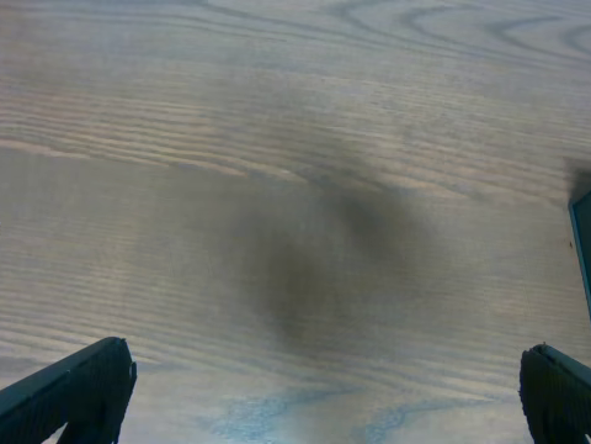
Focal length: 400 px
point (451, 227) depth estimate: 366 mm
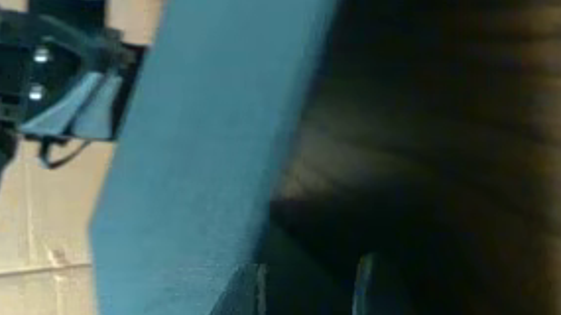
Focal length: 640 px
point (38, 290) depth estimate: 1056 mm
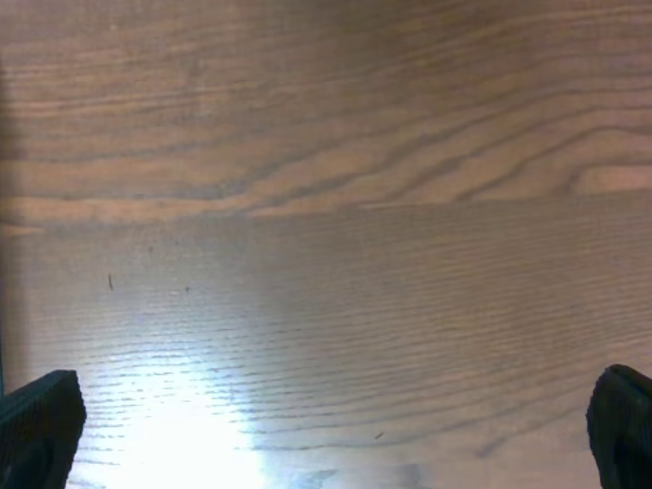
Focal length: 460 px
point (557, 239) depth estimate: 322 mm
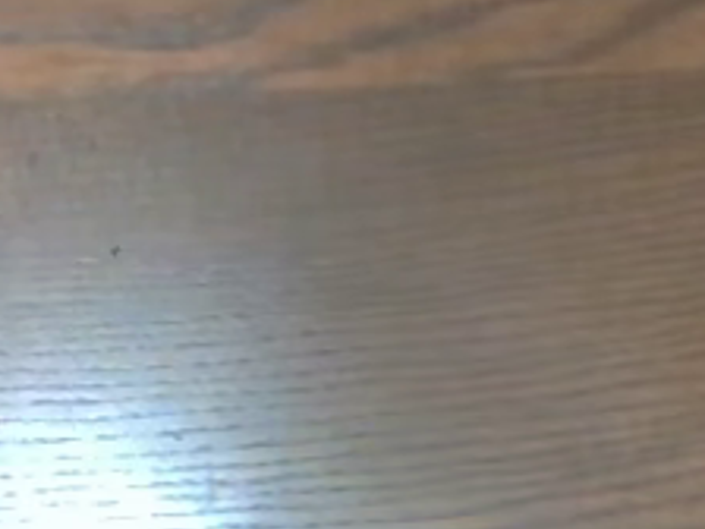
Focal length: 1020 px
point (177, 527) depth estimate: 325 mm
